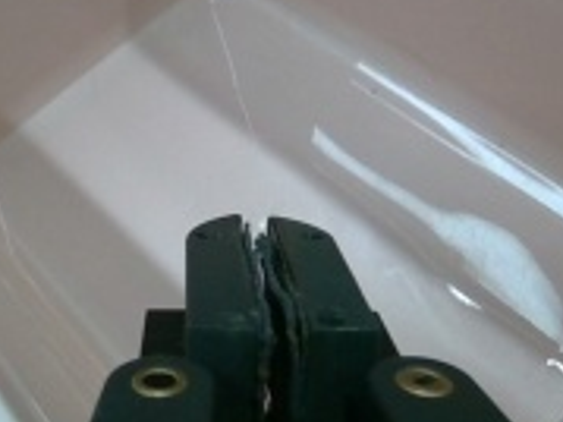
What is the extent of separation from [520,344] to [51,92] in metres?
0.189

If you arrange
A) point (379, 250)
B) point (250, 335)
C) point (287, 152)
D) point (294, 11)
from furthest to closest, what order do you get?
point (294, 11), point (287, 152), point (379, 250), point (250, 335)

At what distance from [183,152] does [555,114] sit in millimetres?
121

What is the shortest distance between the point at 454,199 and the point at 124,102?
127mm

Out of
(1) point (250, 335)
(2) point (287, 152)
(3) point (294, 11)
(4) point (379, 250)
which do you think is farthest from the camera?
(3) point (294, 11)

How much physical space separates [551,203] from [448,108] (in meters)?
0.046

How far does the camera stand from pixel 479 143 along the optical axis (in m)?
0.235

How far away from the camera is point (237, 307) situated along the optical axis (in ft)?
0.273

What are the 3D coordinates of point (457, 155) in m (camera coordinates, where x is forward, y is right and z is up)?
(0.235, 0.057, 0.018)

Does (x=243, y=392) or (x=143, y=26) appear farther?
(x=143, y=26)

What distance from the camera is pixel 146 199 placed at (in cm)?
23.9

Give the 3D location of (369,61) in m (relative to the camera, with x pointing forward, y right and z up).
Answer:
(0.257, 0.031, 0.054)

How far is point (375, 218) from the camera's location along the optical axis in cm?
22.7

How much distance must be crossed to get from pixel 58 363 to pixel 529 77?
168 millimetres

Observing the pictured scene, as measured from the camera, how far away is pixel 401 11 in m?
0.234

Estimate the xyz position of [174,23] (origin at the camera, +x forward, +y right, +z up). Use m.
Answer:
(0.278, -0.044, 0.077)

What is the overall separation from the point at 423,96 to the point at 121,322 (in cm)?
12.9

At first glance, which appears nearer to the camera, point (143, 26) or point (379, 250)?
point (379, 250)

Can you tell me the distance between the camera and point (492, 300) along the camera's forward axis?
209 millimetres

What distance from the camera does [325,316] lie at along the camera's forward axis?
0.080 meters

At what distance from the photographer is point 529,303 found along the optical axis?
208 mm

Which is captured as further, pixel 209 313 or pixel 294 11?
pixel 294 11

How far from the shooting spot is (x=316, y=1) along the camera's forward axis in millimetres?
265
